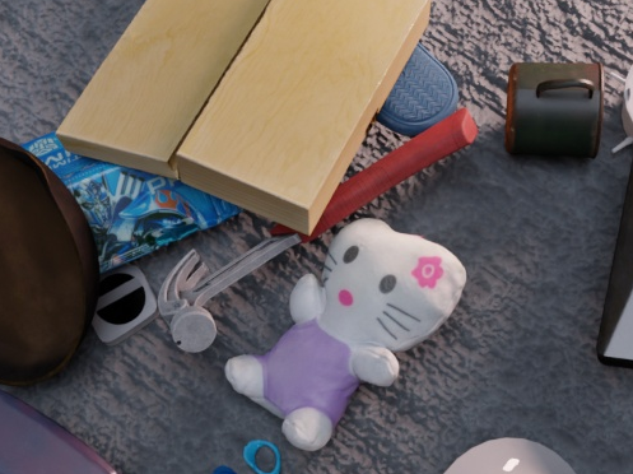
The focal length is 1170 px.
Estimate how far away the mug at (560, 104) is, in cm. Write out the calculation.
Edge pixels: (506, 110), (602, 110)
Real size ≈ 8.5 cm
Apparent size = 602 − 506 = 96 px
Depth = focal length × real size ÷ apparent size = 1170 × 8.5 ÷ 96 = 103.6 cm
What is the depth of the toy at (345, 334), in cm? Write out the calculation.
Edge pixels: (447, 249), (285, 438)
Real size ≈ 21.5 cm
Apparent size = √((447 − 285)² + (438 − 249)²) = 249 px
Depth = focal length × real size ÷ apparent size = 1170 × 21.5 ÷ 249 = 101.0 cm
